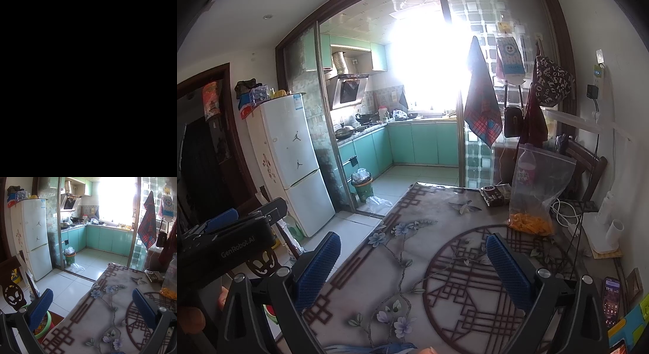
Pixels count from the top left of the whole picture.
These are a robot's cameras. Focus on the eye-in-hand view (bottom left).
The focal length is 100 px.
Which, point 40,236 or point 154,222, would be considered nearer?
point 154,222

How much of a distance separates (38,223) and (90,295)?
4.767 ft

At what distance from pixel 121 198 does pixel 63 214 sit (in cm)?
183.9

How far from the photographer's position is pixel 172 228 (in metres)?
0.712

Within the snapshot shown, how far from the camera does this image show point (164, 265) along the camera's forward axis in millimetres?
945

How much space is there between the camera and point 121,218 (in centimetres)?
266.3

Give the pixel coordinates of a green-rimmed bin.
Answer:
[46,327]

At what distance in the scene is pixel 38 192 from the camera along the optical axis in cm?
144.4

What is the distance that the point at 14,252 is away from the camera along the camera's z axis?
5.203 ft

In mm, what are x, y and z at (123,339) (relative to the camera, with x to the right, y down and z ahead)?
(137, 309, 297)

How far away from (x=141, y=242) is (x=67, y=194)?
2.121 m

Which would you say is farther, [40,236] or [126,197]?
[126,197]

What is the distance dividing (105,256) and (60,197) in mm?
1868

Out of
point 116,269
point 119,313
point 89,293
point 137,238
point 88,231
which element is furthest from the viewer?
point 88,231

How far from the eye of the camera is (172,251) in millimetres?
764

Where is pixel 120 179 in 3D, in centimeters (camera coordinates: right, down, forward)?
(91.0, -256.0, 193.9)

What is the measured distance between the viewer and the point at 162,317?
5.0 centimetres

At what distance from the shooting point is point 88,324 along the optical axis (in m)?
0.376
